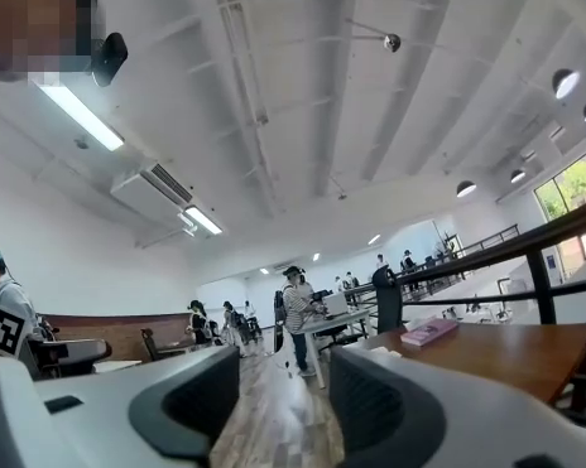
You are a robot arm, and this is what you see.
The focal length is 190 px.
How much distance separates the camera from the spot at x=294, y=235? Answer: 4.87 meters
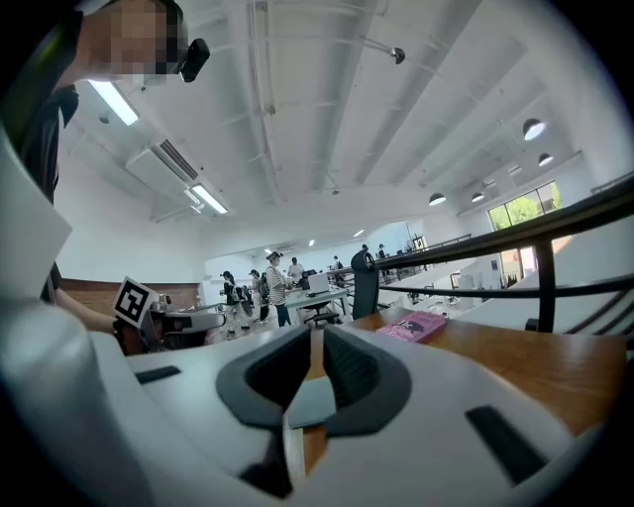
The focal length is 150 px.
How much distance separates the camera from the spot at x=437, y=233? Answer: 4.68 meters
